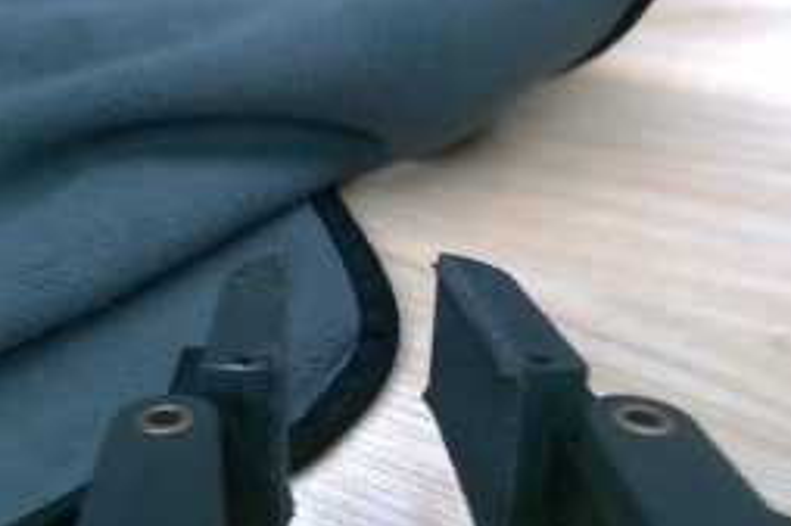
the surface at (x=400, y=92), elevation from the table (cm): 3.4
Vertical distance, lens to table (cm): 15.1
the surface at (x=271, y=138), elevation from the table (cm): 1.9
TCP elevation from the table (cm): 5.3
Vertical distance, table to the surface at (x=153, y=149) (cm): 1.7
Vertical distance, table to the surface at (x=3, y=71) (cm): 0.0
